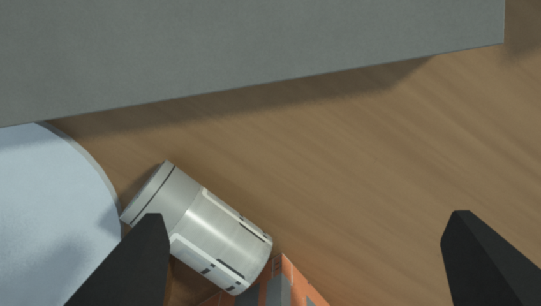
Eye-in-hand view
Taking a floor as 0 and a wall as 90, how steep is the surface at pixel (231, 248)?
36 degrees.
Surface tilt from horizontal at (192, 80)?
0 degrees.
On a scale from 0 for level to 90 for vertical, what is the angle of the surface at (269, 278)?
90 degrees.
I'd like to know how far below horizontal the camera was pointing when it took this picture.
68 degrees.
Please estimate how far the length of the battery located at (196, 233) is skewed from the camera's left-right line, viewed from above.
40 degrees.
